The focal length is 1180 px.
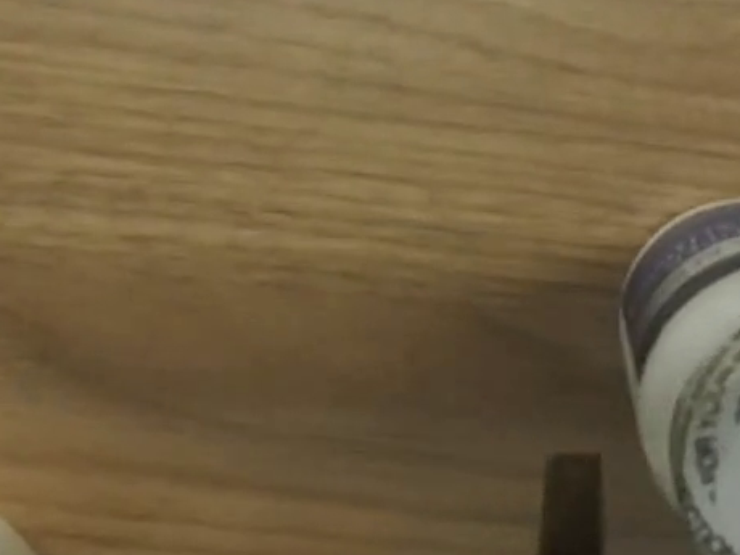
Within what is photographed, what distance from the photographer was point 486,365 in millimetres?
234

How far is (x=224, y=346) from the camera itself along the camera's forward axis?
0.793ft

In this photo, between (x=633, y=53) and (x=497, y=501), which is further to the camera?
(x=497, y=501)

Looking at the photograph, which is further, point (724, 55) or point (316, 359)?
point (316, 359)

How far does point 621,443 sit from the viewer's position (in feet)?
0.77

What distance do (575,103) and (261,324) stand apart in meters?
0.07

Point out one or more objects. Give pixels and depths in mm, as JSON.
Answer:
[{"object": "purple-blue label", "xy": [716, 251], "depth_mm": 182}]

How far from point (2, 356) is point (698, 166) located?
5.55 inches

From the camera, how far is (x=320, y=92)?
227mm

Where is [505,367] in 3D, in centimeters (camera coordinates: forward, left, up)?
(23.4, -2.7, -1.8)

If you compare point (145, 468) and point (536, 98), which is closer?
point (536, 98)

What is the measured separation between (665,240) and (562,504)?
0.08 metres

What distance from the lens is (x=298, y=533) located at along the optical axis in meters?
0.25

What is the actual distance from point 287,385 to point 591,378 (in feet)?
0.20

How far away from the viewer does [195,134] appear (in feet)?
0.76

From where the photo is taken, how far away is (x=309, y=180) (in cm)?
23.1

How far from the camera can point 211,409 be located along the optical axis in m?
0.24

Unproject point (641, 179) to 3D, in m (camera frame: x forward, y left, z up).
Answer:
(0.221, -0.051, 0.019)
